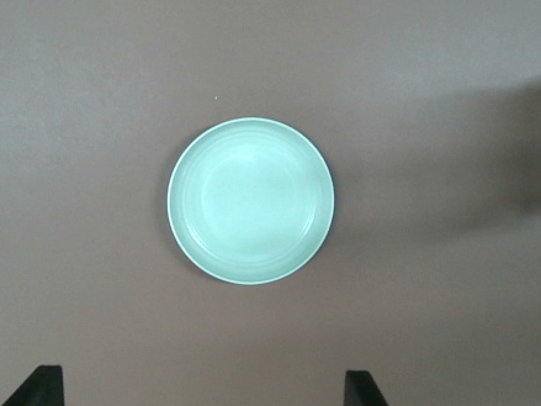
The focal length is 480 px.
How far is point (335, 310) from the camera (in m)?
0.565
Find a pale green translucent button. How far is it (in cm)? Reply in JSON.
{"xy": [250, 193], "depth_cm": 54.5}
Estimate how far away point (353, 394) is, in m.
0.128
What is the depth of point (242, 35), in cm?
52.1
